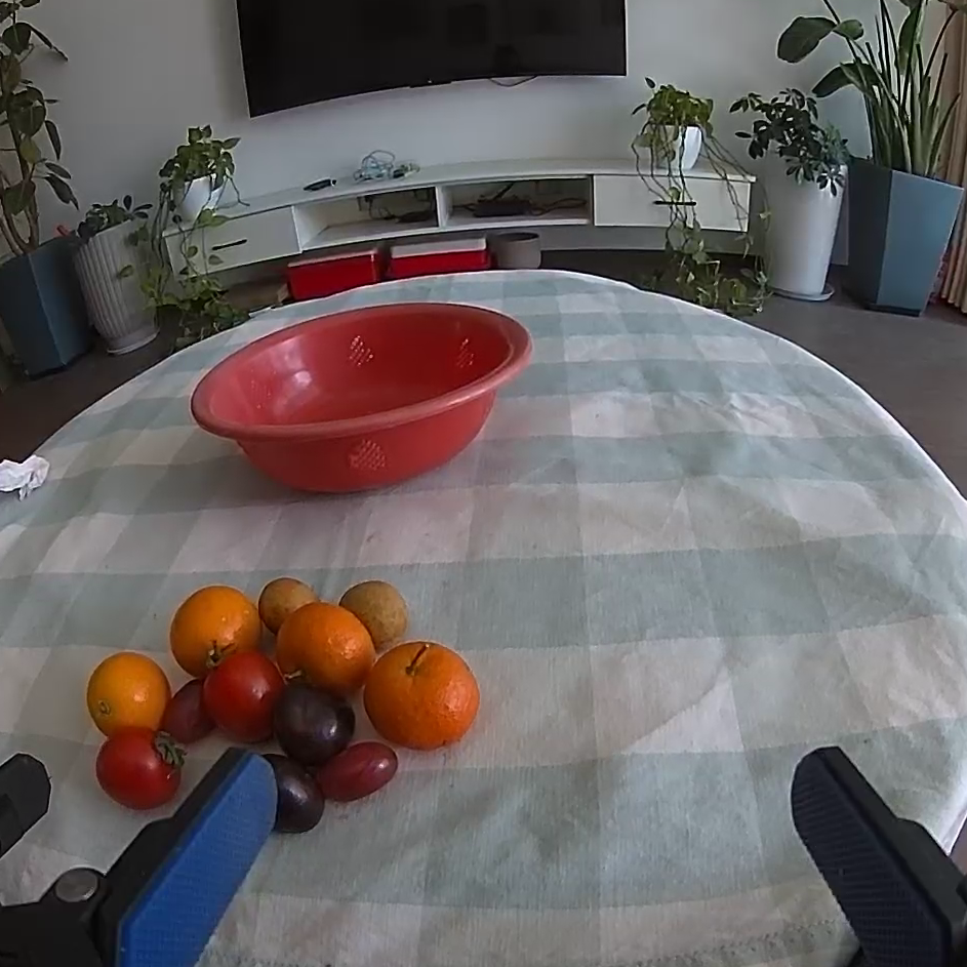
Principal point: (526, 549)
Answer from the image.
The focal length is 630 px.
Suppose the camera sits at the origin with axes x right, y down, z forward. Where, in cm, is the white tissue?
(-38.4, -7.6, 36.5)
